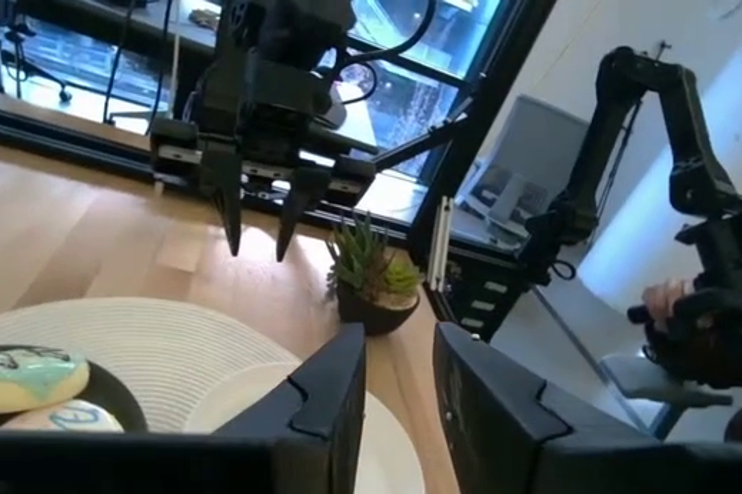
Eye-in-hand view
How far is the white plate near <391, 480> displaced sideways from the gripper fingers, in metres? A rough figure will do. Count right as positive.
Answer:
0.03
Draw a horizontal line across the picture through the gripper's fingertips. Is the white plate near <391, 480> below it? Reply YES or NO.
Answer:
YES
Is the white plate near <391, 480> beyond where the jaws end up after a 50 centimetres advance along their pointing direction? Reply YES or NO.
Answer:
NO
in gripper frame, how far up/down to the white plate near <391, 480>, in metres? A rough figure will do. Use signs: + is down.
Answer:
0.25
